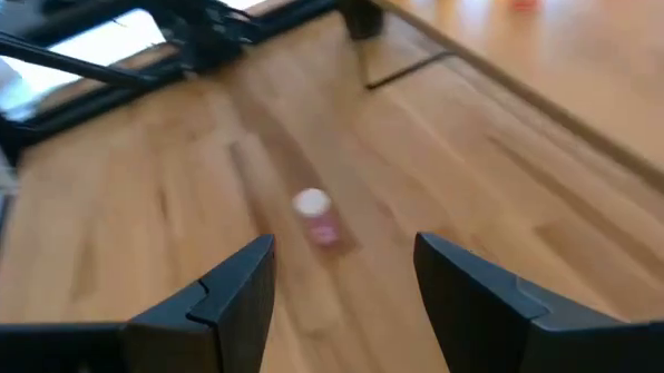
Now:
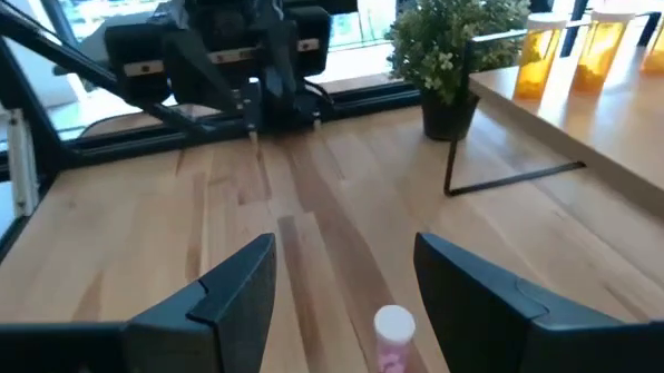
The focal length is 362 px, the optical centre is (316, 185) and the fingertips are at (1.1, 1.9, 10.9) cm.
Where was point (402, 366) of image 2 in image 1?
[335, 234]
